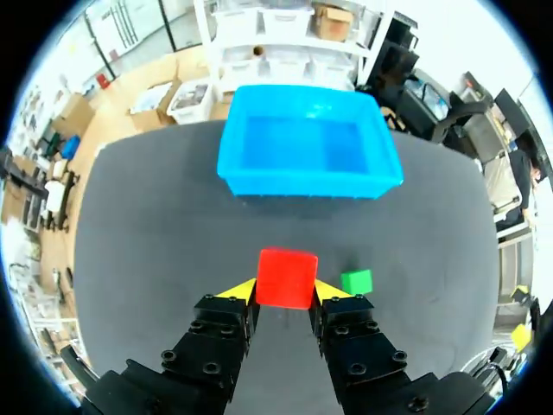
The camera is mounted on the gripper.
Does the red cube at (x=287, y=271) measure less than 0.015m from side to side? Reply YES or NO. Answer: NO
